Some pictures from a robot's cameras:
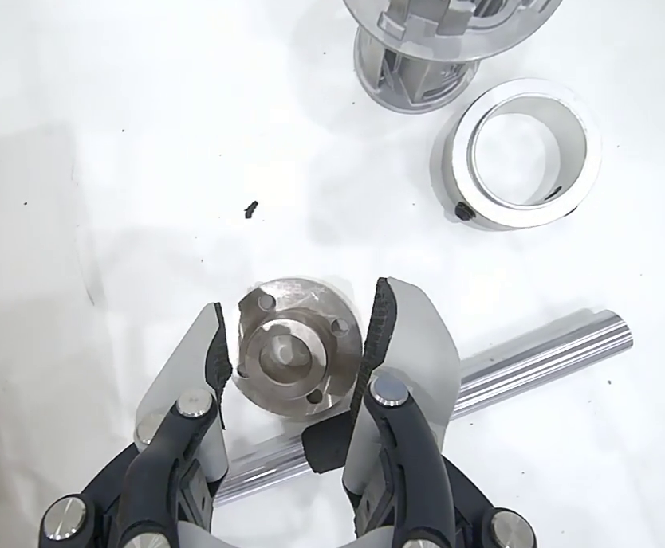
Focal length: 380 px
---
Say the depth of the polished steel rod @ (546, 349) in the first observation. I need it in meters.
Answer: approximately 0.144 m
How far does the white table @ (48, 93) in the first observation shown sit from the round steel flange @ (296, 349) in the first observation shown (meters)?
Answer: approximately 0.153 m
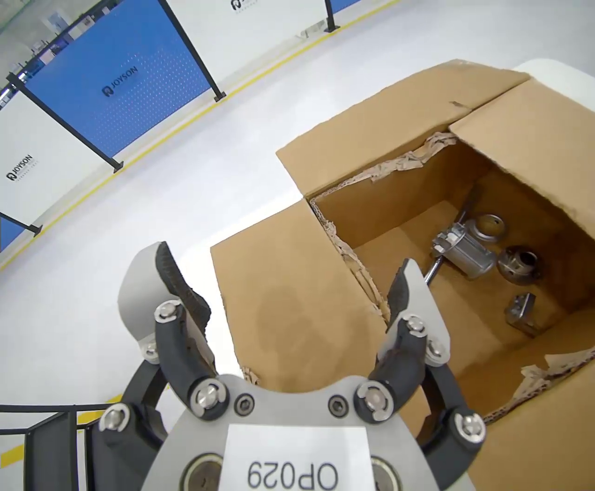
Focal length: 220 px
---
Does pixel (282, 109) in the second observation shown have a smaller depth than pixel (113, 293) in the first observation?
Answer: no
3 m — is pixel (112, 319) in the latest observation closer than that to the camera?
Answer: yes
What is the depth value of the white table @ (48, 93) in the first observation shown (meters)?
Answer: approximately 0.157 m
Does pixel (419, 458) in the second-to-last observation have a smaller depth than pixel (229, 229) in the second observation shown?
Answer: yes
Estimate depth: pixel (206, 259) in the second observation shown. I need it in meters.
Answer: approximately 1.378 m
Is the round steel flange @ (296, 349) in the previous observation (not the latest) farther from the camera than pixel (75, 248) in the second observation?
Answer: no
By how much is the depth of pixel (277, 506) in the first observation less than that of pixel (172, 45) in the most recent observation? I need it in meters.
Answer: 1.702 m
